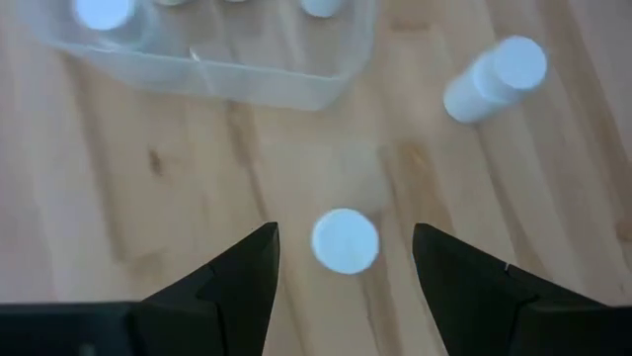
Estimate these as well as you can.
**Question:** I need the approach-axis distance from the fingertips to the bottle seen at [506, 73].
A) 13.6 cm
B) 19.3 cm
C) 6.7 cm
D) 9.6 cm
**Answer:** A

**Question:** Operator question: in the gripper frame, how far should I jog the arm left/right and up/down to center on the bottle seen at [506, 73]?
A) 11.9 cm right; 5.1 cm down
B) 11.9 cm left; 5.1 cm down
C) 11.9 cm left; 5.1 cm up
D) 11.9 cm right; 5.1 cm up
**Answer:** D

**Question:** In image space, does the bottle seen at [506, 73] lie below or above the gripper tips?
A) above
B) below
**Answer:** A

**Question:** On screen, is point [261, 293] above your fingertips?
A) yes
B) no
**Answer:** B

